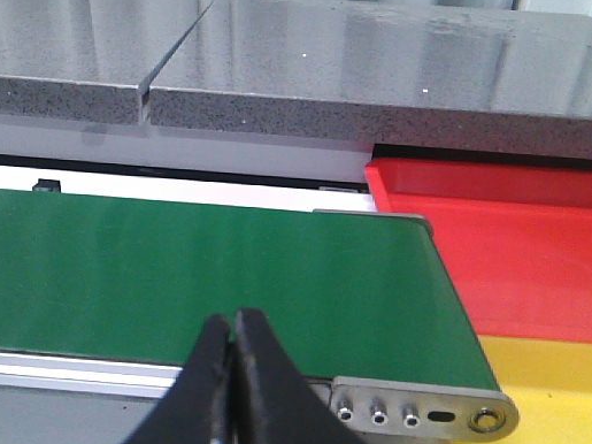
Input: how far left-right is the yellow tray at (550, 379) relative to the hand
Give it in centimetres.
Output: 18.7 to the right
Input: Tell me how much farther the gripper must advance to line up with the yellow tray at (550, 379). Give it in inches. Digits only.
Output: 7.3
